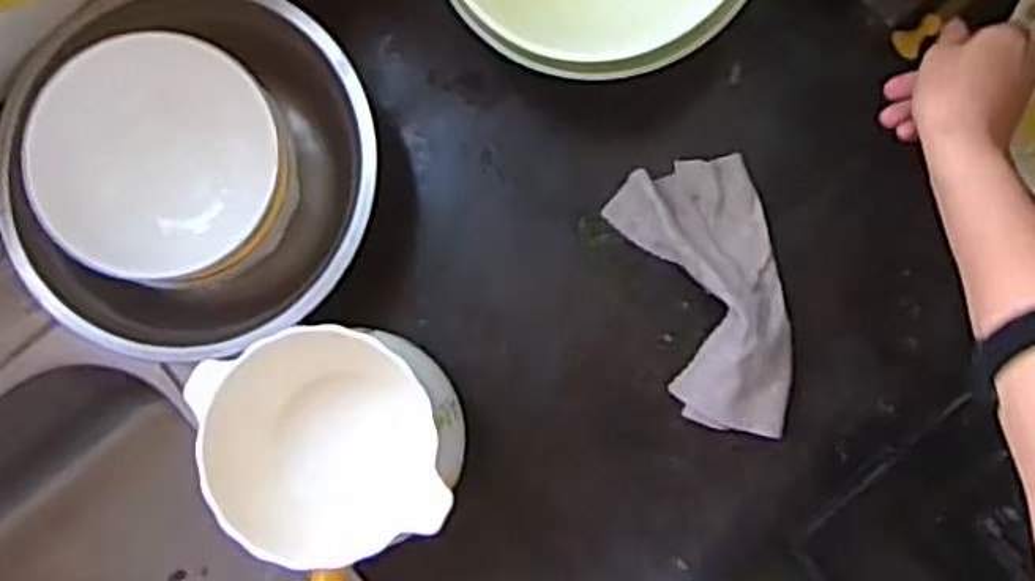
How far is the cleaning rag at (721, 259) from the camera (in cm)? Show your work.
Endpoints: (676, 160), (781, 436)
True span ≈ 18.8 cm
Span in the image = √((781 - 676)² + (436 - 160)²) = 295 px
Focal length ≈ 990 px
Distance from the camera = focal length · true span / span in the image = 990 · 18.8 / 295 = 63.1 cm
